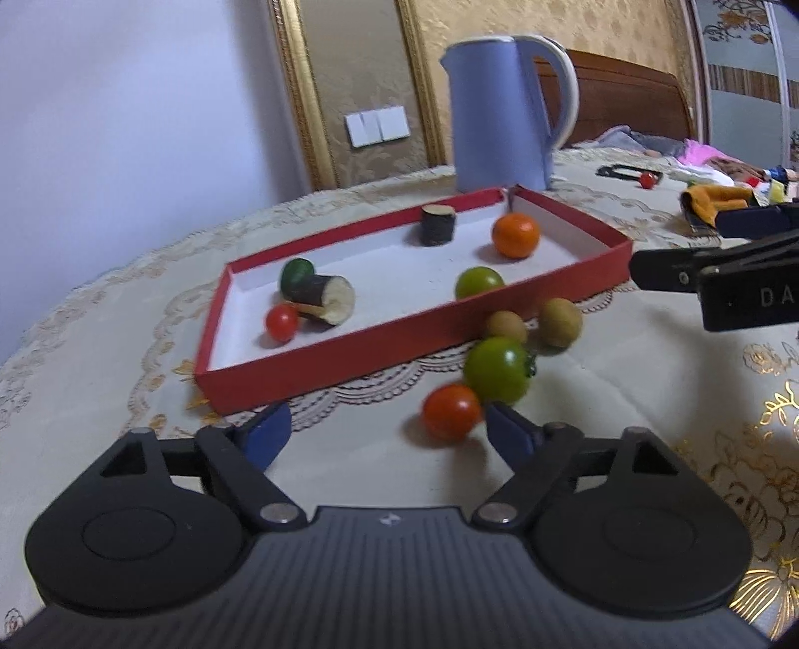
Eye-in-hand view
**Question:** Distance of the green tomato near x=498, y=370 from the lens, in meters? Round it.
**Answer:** Around 0.17 meters.

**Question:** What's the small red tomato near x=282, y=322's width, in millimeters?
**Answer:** The small red tomato near x=282, y=322: about 26 millimeters.

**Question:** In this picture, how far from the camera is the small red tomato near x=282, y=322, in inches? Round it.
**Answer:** Approximately 10 inches.

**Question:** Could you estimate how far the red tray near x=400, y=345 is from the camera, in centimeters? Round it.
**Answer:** The camera is 21 centimeters from the red tray near x=400, y=345.

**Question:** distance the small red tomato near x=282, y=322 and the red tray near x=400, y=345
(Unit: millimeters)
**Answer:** It's about 92 millimeters.

